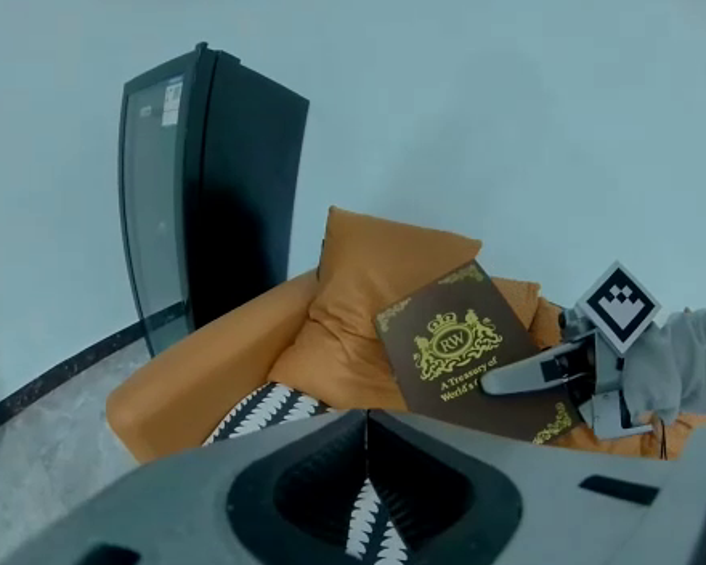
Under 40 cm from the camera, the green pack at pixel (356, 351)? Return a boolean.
green pack not visible
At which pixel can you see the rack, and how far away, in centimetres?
not in the image
Give the pixel coordinates of the book.
(459, 347)
